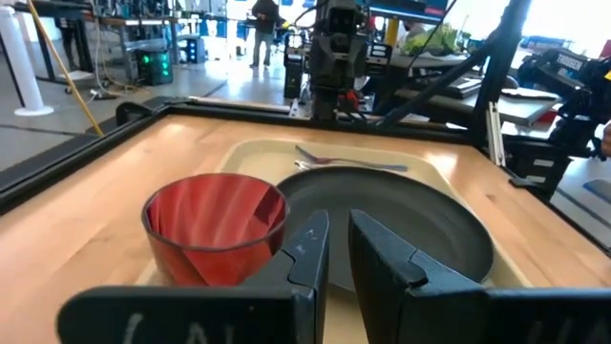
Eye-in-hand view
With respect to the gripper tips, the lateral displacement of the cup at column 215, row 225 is 3.3 inches to the left.
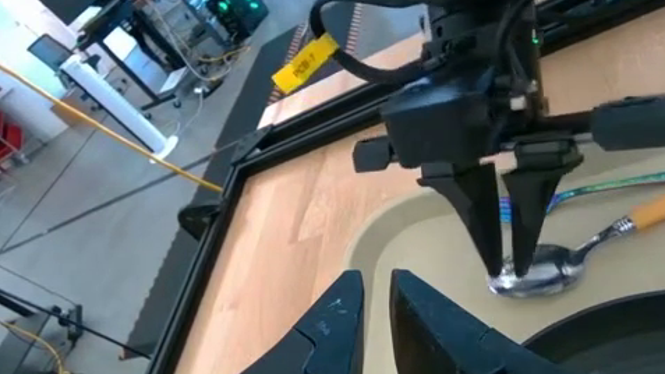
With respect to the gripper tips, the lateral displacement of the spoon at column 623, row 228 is 7.1 inches to the right.
